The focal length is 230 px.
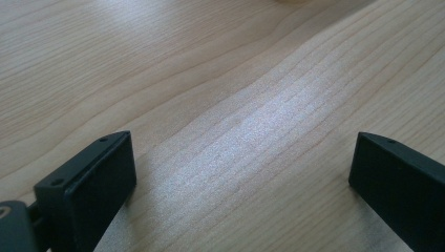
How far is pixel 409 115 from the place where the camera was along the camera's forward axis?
113mm

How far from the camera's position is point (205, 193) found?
0.097 meters

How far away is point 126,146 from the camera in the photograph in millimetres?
80

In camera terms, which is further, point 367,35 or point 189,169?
point 367,35

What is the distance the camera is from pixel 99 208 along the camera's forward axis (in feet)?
0.214

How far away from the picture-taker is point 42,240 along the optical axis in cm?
5.4

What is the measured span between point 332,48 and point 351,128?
0.172 ft

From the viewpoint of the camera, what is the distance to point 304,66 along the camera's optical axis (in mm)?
127

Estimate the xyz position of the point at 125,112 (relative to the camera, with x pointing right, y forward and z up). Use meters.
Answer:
(-0.049, 0.115, 0.007)

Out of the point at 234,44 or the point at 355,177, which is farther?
the point at 234,44

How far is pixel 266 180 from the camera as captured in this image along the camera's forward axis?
0.100m

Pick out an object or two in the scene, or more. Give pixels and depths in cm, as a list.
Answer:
- table (220, 79): 12.3 cm

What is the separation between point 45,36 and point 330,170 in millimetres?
177

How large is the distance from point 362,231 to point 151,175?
9.0 centimetres

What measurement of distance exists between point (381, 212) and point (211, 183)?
6.2 centimetres

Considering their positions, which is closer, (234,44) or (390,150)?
(390,150)

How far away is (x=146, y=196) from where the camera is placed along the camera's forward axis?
0.097m

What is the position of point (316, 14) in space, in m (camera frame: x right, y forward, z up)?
(0.060, 0.145, 0.072)
